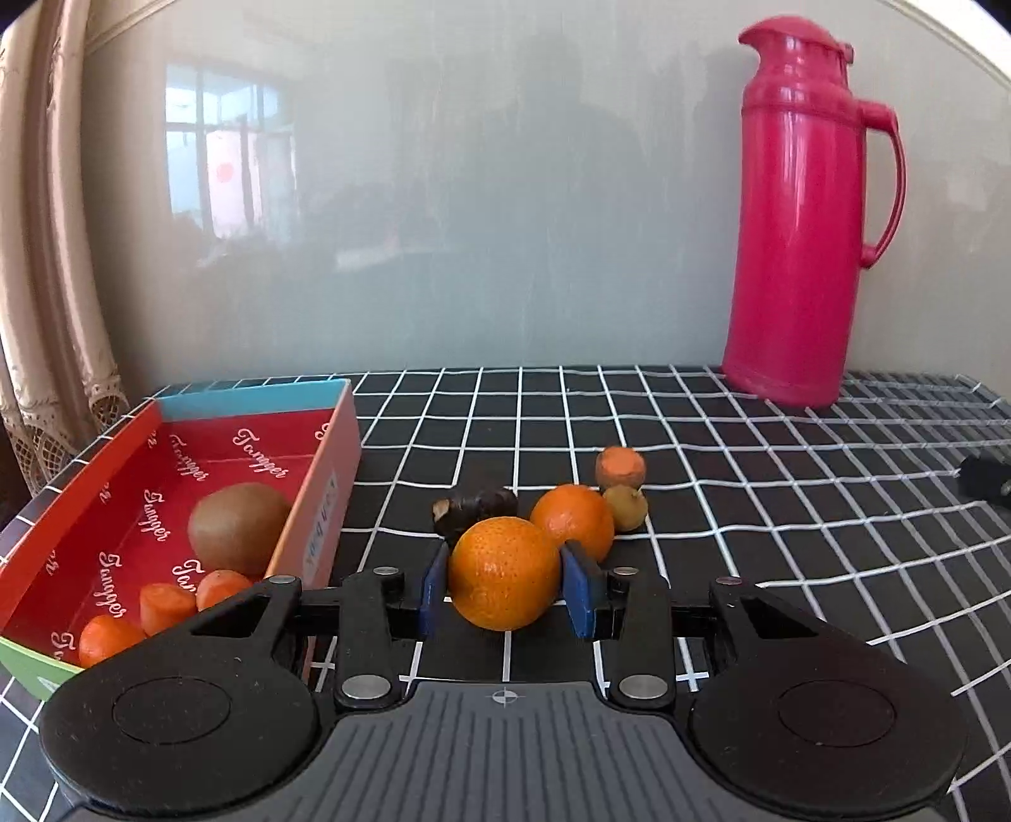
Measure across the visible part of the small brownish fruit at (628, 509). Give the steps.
Real size ~ 2.6 cm
Opposite edges: (619, 485), (636, 529)
Apparent size = sqrt((636 - 619)**2 + (529 - 485)**2) = 47 px
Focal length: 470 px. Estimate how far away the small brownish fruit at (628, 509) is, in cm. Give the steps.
Distance from the camera = focal length * real size / apparent size = 470 * 2.6 / 47 = 26.0 cm
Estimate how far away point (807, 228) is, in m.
0.320
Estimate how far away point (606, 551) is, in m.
0.222
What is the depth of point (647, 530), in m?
0.257
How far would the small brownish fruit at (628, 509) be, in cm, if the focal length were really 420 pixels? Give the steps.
Distance from the camera = focal length * real size / apparent size = 420 * 2.6 / 47 = 23.2 cm
